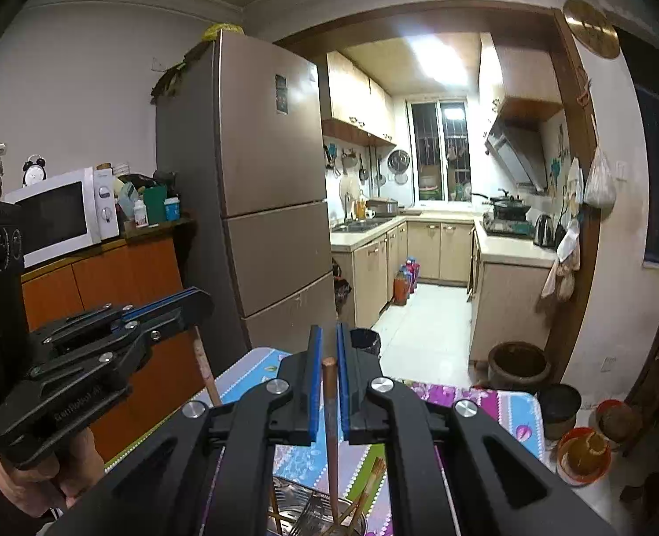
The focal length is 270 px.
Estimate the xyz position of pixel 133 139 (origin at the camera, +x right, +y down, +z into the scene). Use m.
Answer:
(-0.913, -0.601, 0.906)

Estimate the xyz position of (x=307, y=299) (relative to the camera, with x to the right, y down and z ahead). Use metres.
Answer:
(-0.095, 0.136, 1.156)

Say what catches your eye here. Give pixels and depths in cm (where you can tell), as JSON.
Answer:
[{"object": "clay jar", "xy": [520, 365], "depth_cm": 118.0}, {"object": "tall fridge", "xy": [266, 175], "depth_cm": 89.3}, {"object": "orange cabinet", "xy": [121, 286], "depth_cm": 69.3}, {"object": "orange bowl", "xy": [583, 455]}, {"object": "microwave", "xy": [60, 215]}, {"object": "metal holder", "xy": [281, 517]}]

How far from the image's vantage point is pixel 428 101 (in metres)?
2.705

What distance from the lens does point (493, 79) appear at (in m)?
1.162

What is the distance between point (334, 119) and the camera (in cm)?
169.0

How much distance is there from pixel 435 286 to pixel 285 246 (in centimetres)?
234.3

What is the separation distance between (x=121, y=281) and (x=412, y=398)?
3.088 ft

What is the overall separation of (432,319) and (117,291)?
2.257 m

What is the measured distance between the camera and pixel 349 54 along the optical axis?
5.676 ft

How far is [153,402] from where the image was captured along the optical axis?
2.567ft

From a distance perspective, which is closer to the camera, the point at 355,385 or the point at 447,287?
the point at 355,385

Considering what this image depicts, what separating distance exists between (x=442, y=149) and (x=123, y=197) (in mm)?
3282

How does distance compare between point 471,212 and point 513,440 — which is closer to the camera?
point 513,440

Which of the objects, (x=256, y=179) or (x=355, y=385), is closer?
(x=355, y=385)

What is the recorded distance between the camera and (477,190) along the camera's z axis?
2.805m

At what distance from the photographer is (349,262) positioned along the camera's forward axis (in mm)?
1719

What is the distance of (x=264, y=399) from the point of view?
70 mm
